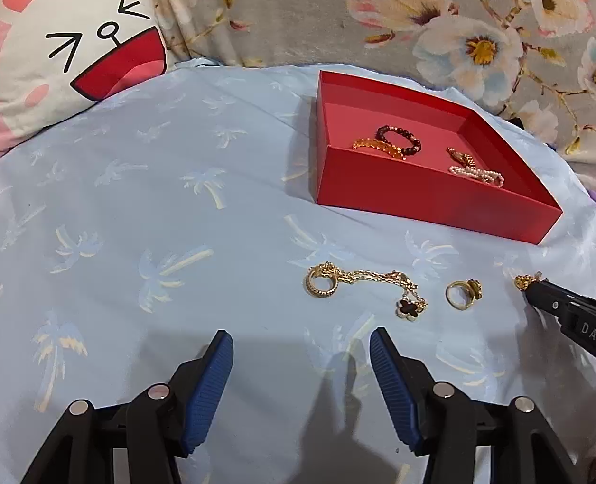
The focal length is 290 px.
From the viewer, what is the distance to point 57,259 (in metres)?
0.15

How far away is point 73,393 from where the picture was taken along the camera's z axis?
9.5 centimetres

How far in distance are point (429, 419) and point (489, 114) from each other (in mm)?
624

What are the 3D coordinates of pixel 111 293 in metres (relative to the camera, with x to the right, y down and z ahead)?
(-0.105, 0.028, 0.138)

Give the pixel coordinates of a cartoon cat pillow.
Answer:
(62, 59)

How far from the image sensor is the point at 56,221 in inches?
6.68

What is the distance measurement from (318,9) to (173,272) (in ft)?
1.66

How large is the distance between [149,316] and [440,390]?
0.14 metres

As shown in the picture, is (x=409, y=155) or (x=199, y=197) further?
(x=409, y=155)

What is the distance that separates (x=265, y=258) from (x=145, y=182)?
0.417 feet

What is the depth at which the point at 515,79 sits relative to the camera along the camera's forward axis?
398 millimetres

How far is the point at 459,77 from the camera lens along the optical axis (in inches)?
17.50

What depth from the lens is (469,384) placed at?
0.410 feet

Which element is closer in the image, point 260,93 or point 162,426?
point 162,426

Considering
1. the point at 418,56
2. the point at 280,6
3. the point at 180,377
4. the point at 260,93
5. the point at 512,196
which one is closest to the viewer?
the point at 180,377

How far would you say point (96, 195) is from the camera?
196mm

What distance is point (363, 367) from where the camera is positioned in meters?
0.13

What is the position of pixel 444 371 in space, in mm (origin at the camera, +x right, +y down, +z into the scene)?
(79, 68, 131)
